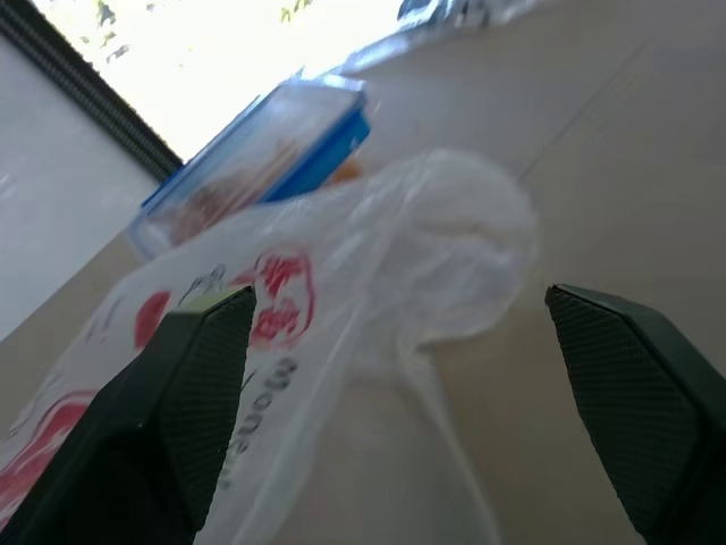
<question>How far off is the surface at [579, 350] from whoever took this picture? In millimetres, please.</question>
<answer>89 millimetres.</answer>
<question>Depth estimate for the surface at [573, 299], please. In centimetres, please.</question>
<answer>Depth: 9.1 centimetres.</answer>
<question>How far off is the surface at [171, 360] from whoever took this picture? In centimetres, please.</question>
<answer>6.5 centimetres, roughly.</answer>
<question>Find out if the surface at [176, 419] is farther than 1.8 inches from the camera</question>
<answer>yes</answer>
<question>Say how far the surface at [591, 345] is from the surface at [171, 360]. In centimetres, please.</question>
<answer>Somewhere around 7.3 centimetres.</answer>
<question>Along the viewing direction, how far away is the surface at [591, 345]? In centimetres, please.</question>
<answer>I'd say 8.4 centimetres.</answer>
